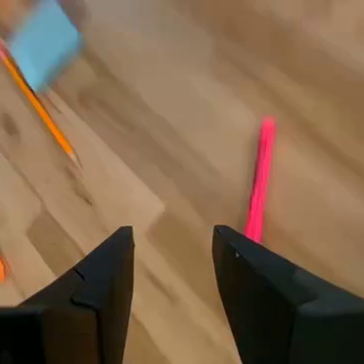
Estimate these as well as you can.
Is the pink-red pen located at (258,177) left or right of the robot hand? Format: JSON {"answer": "right"}
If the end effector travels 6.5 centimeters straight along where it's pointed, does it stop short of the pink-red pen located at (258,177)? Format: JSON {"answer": true}
